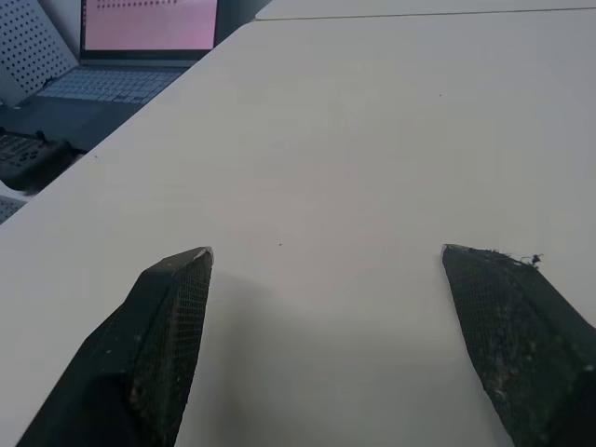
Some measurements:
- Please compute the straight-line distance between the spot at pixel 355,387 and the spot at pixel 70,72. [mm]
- In the real scene, the spot at pixel 355,387 and the spot at pixel 70,72 are separated by 942 mm, point to point.
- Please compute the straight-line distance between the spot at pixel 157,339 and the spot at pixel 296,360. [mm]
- In the real scene, the spot at pixel 157,339 and the spot at pixel 296,360 are separated by 45 mm, point to point.
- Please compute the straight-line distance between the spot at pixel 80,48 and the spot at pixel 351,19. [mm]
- In the real scene, the spot at pixel 80,48 and the spot at pixel 351,19 are separated by 730 mm, point to point.
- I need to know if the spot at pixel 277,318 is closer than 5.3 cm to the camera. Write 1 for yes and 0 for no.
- 0
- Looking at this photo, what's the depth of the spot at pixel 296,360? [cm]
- The range from the camera to the spot at pixel 296,360 is 9.9 cm.
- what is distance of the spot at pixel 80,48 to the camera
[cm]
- From the viewpoint of this photo, the spot at pixel 80,48 is 77.4 cm away.
